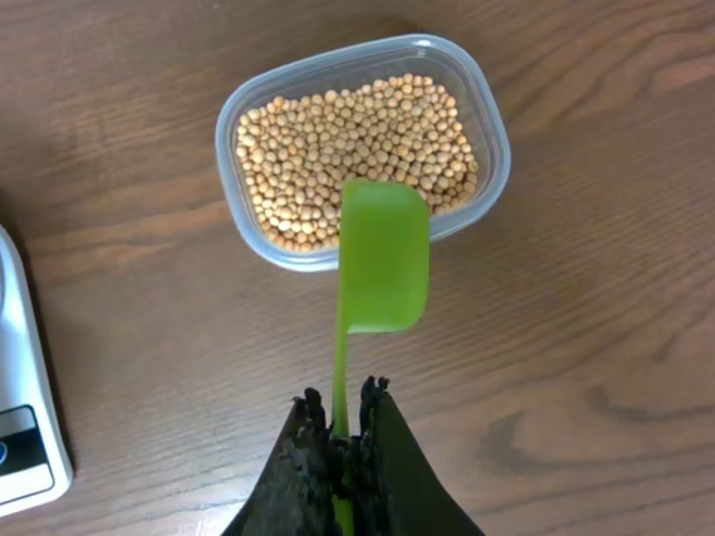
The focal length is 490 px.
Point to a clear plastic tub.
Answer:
(490,112)

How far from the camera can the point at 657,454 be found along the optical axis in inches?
13.05

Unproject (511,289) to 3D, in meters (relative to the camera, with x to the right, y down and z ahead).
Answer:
(0.106, 0.015, 0.341)

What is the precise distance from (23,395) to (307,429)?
0.964ft

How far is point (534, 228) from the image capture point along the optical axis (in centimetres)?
34.8

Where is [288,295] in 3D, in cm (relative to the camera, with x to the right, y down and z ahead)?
(-4.8, 1.9, 32.9)

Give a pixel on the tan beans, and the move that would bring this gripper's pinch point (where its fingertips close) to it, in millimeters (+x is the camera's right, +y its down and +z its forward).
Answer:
[356,148], offset (5, -106, 194)

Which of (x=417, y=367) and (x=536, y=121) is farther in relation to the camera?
(x=536, y=121)

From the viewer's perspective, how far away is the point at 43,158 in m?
0.329

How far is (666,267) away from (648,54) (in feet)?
0.532

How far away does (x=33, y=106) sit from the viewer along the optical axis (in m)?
0.333

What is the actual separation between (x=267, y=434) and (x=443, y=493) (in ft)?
0.904

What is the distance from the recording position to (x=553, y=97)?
36.3cm

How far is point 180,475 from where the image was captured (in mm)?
308

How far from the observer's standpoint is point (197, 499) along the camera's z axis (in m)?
0.307

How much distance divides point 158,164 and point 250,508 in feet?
1.050

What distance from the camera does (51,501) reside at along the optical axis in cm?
30.0

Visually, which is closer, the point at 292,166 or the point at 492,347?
the point at 292,166

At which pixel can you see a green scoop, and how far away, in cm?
[385,268], 10.9 cm
